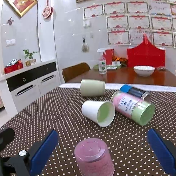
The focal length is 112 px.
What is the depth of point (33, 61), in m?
1.188
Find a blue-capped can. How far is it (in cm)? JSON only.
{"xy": [134, 92], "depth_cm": 38.3}
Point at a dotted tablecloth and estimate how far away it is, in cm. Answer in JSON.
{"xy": [138, 140], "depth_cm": 25.9}
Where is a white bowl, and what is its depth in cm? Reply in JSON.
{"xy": [144, 70], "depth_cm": 74.8}
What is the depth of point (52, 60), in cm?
152.0
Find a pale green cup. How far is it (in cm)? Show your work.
Position in the image: (93, 87)
Edge pixels: (80, 88), (105, 88)
Apparent size = 105 - 80 = 25 px
Physical size ≈ 11.1 cm
Distance = focal length × physical size / apparent size = 112 × 11.1 / 25 = 49.7 cm
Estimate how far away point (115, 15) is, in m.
1.098
